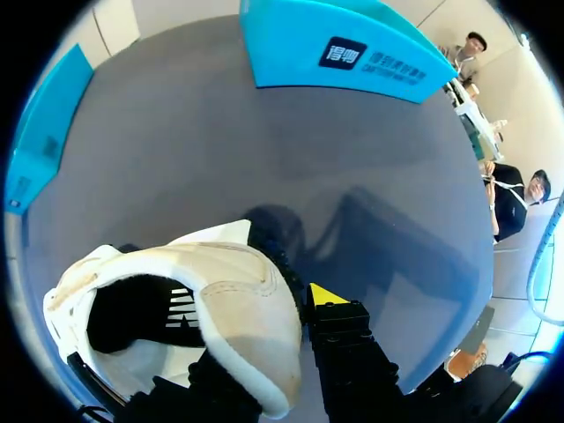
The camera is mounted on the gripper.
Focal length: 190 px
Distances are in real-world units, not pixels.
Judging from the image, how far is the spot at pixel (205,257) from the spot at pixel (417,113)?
17.4 inches

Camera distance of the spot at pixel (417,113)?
11.3 inches

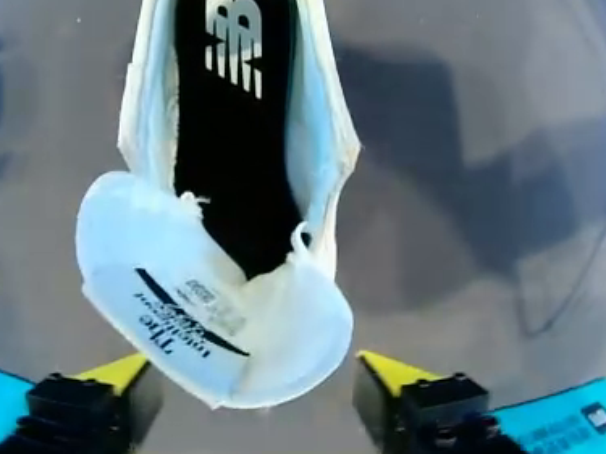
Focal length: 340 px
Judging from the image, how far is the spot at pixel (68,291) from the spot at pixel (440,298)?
11.5 inches

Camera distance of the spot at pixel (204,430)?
10.6 inches

